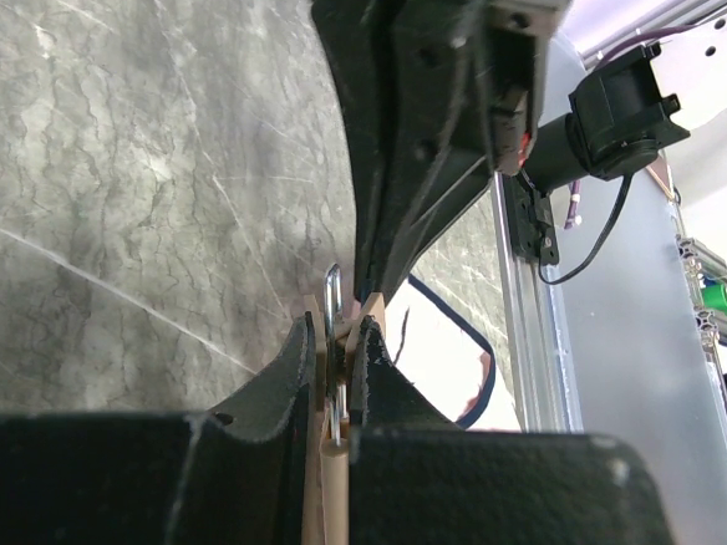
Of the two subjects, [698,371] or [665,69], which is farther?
[698,371]

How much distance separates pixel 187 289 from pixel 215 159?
7.9 centimetres

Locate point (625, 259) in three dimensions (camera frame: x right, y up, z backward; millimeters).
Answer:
(342, 17, -631)

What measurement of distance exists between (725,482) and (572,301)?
393mm

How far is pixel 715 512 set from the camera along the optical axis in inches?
23.39

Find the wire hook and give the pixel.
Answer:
(331, 296)

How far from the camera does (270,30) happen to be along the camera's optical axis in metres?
0.330

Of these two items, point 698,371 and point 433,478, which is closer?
point 433,478

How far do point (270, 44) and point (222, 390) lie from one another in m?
0.229

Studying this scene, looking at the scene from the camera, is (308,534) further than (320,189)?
No

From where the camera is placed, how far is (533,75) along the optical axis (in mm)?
163

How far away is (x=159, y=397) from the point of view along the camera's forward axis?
0.223 m

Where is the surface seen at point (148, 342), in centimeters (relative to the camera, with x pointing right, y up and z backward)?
(-10.0, -3.3, -22.6)

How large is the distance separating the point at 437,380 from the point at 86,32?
0.290 m

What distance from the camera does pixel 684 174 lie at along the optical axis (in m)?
1.205

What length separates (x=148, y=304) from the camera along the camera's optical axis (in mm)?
231

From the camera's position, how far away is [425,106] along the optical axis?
0.151 metres

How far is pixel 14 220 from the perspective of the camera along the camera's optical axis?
8.04 inches
